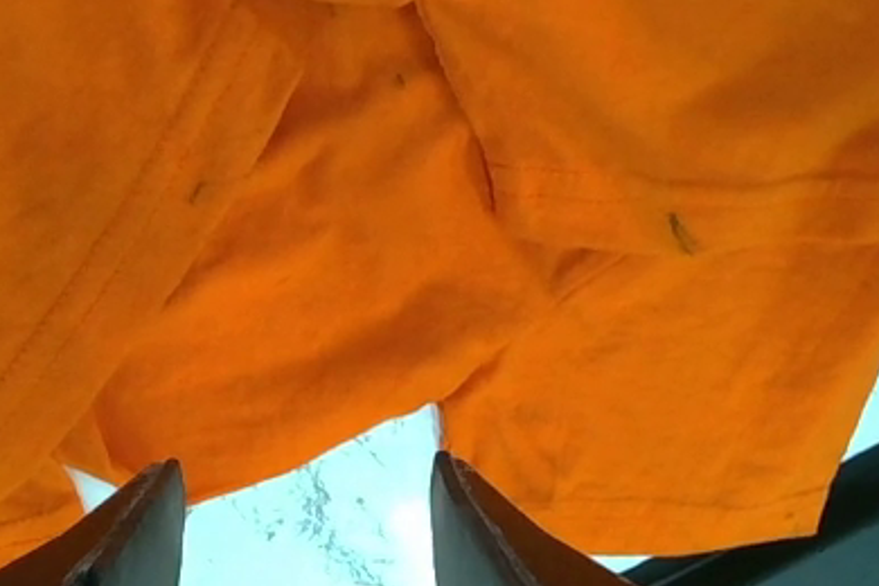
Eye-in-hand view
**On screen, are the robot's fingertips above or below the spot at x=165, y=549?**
Above

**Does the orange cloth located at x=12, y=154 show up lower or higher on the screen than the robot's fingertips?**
Higher

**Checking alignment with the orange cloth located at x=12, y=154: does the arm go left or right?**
Left

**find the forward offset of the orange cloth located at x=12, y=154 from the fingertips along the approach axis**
6 cm

